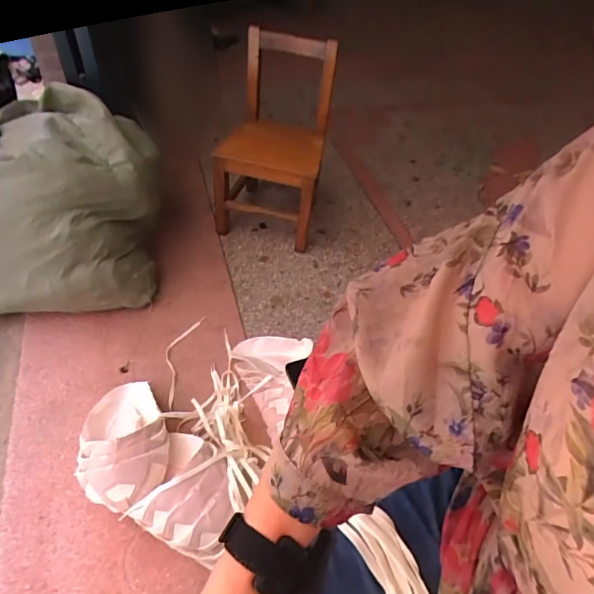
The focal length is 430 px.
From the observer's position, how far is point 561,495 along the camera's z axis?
20.0 cm

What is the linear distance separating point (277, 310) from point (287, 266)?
0.596 ft

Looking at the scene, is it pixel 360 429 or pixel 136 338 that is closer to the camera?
pixel 360 429

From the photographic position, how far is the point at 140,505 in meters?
0.69

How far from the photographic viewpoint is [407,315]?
290 mm

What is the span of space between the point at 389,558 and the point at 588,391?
0.825 feet

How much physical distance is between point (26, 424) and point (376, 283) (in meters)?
0.88

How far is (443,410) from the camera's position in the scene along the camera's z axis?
0.27m

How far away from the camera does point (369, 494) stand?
298 mm

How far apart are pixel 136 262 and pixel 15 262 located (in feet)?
0.80

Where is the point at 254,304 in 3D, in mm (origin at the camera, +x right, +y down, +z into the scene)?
(-114, 20, 1165)

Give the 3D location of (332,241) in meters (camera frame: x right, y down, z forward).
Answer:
(0.116, -0.181, 1.389)

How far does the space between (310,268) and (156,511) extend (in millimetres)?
787

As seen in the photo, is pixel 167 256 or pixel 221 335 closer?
pixel 221 335

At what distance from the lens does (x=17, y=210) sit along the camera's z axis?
0.86 meters

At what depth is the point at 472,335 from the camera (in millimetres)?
245

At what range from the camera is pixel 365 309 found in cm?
29.9

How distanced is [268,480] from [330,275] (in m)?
1.00

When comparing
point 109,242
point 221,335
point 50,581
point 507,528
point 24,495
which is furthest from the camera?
point 221,335

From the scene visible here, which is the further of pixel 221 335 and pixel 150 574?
pixel 221 335

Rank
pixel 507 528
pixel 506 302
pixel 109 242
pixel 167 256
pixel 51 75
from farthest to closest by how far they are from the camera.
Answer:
pixel 51 75, pixel 167 256, pixel 109 242, pixel 507 528, pixel 506 302

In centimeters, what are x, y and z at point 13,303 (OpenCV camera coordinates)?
(-63.3, 1.5, 96.0)

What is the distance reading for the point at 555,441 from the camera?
0.21 metres
